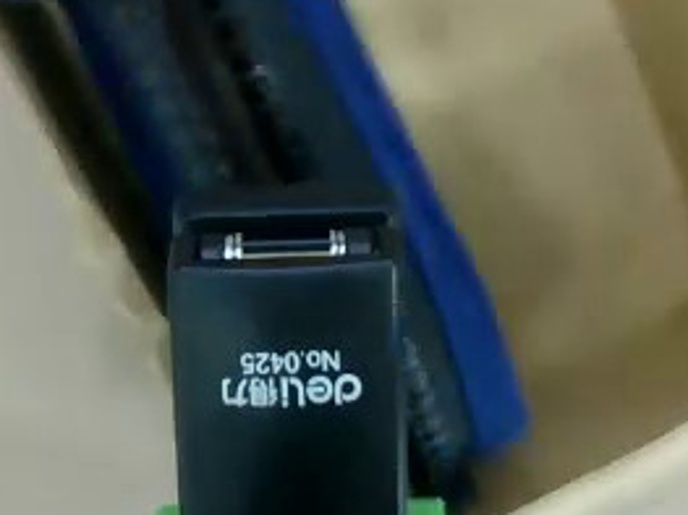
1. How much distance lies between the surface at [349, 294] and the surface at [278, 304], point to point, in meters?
Approx. 0.008 meters.
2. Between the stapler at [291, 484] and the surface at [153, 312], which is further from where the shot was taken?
The surface at [153, 312].
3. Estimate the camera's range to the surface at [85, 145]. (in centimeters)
Approx. 25.5 centimeters.
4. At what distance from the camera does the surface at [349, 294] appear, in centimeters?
Approx. 10.2 centimeters.
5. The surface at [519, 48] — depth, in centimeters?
Approx. 31.7 centimeters.
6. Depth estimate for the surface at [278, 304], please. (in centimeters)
Approx. 10.2 centimeters.
